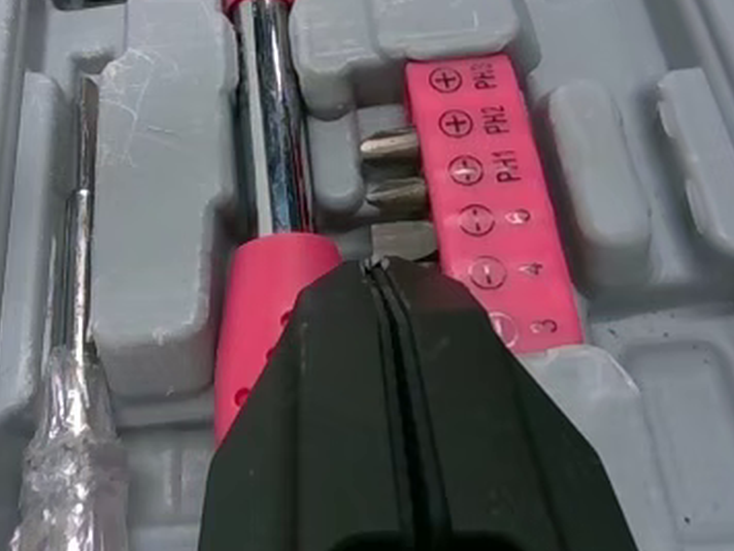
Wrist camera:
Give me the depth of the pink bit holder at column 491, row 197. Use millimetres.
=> 112
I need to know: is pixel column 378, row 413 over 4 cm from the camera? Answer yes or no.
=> Yes
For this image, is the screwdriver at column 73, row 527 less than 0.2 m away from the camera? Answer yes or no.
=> Yes
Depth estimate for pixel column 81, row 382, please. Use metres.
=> 0.106
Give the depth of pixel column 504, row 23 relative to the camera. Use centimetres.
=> 12.4
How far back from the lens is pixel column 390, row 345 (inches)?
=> 3.1
